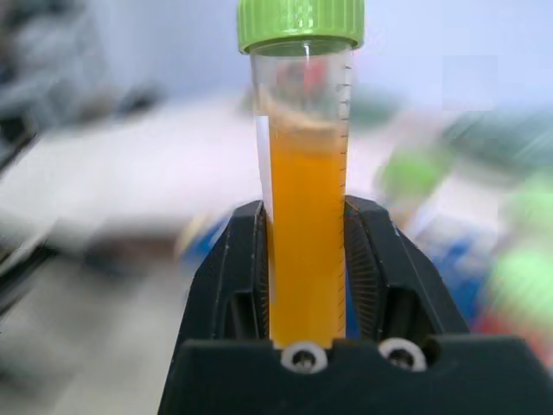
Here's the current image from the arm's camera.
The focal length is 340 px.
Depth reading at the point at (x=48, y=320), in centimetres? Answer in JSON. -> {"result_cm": 25.7}
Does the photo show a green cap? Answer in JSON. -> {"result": true}
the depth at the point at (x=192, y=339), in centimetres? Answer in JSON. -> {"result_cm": 6.2}
